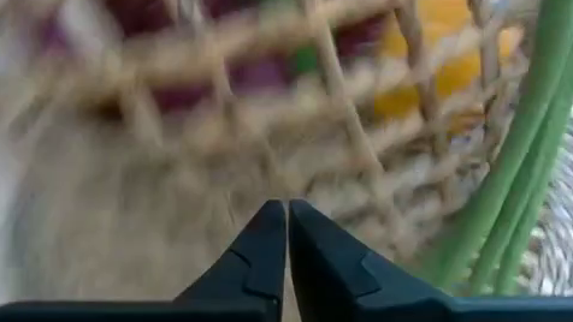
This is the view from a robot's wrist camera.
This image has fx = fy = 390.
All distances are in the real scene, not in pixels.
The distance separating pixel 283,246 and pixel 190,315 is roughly 1.8in.
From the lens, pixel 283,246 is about 3.1in away.
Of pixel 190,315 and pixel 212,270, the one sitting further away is pixel 212,270.
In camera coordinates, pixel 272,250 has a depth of 3.0in.
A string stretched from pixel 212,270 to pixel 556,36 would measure 3.3in.
